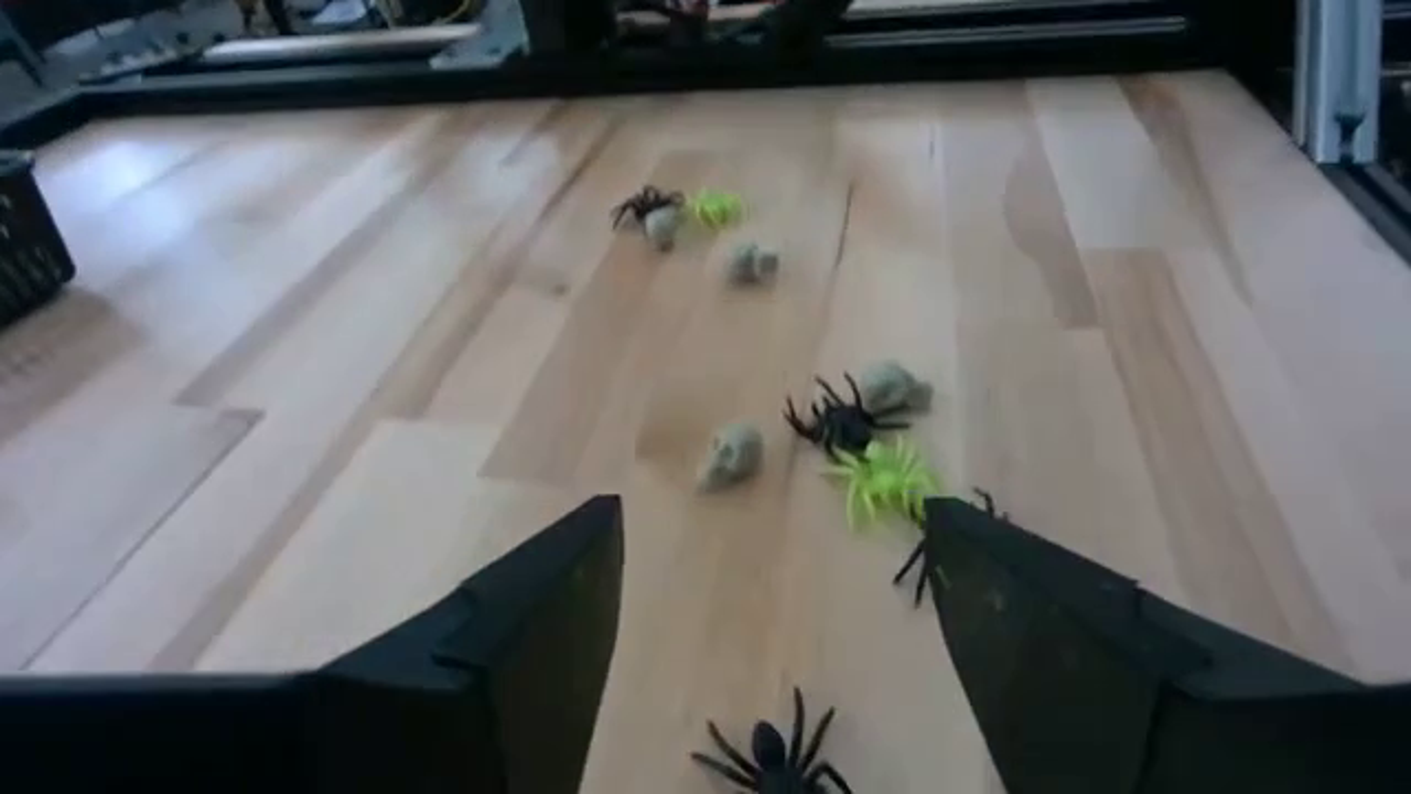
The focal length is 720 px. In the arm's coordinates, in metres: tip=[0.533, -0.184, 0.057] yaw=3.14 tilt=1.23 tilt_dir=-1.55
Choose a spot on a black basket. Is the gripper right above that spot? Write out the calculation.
Black basket: pixel (36, 265)
Spot straight below the gripper: (780, 706)
Offset right in the picture ≈ -0.301 m
Offset up in the picture ≈ 0.197 m
Picture right, in the arm's axes = (cos(yaw), sin(yaw)) = (cos(3.14), sin(3.14)) = (-1.000, 0.002)
Picture up, in the arm's axes = (-sin(yaw), cos(yaw)) = (-0.002, -1.000)
Move = offset right × picture right + offset up × picture up = -0.301 × (-1.000, 0.002) + 0.197 × (-0.002, -1.000) = (0.301, -0.198) m
Target = tip + move = (0.533, -0.184) + (0.301, -0.198) = (0.834, -0.382) m
Distance to move = √(0.301² + (-0.198)²) = 0.360 m
Lined up (within 0.02 m)? 0.360 ≥ 0.02, so no
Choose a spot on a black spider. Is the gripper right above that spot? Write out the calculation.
Black spider: pixel (845, 422)
Spot straight below the gripper: (780, 706)
Offset right in the picture ≈ 0.024 m
Offset up in the picture ≈ 0.078 m
Picture right, in the arm's axes = (cos(yaw), sin(yaw)) = (cos(3.14), sin(3.14)) = (-1.000, 0.002)
Picture up, in the arm's axes = (-sin(yaw), cos(yaw)) = (-0.002, -1.000)
Move = offset right × picture right + offset up × picture up = 0.024 × (-1.000, 0.002) + 0.078 × (-0.002, -1.000) = (-0.024, -0.078) m
Target = tip + move = (0.533, -0.184) + (-0.024, -0.078) = (0.509, -0.262) m
Distance to move = √((-0.024)² + (-0.078)²) = 0.082 m
Lined up (within 0.02 m)? 0.082 ≥ 0.02, so no
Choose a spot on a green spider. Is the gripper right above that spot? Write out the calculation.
Green spider: pixel (889, 477)
Spot straight below the gripper: (780, 706)
Offset right in the picture ≈ 0.032 m
Offset up in the picture ≈ 0.057 m
Picture right, in the arm's axes = (cos(yaw), sin(yaw)) = (cos(3.14), sin(3.14)) = (-1.000, 0.002)
Picture up, in the arm's axes = (-sin(yaw), cos(yaw)) = (-0.002, -1.000)
Move = offset right × picture right + offset up × picture up = 0.032 × (-1.000, 0.002) + 0.057 × (-0.002, -1.000) = (-0.032, -0.057) m
Target = tip + move = (0.533, -0.184) + (-0.032, -0.057) = (0.501, -0.241) m
Distance to move = √((-0.032)² + (-0.057)²) = 0.065 m
Lined up (within 0.02 m)? 0.065 ≥ 0.02, so no
